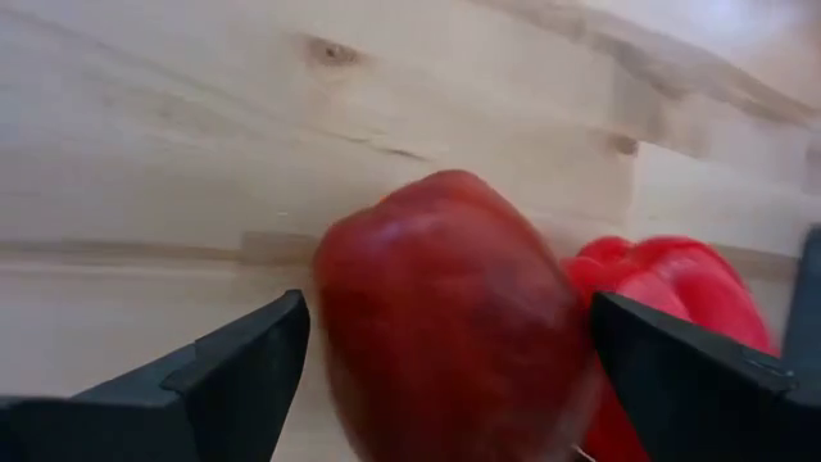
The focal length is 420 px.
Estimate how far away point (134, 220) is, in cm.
11.8
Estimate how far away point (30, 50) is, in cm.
10.5
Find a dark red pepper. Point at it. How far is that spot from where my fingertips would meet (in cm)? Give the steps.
Where the fingertips would meet: pixel (452, 308), depth ≈ 11.0 cm
Dark red pepper: pixel (448, 320), depth ≈ 8.6 cm
Ahead = object depth - fingertip depth = 8.6 - 11.0 = -2.4 cm
Right of the fingertips ≈ -0.3 cm
Down from the fingertips ≈ -0.2 cm
Straight-line distance = √(ahead² + right² + down²) = √((-2.4)² + (-0.3)² + (-0.2)²) = 2.4 cm
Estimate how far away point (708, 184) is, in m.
0.23
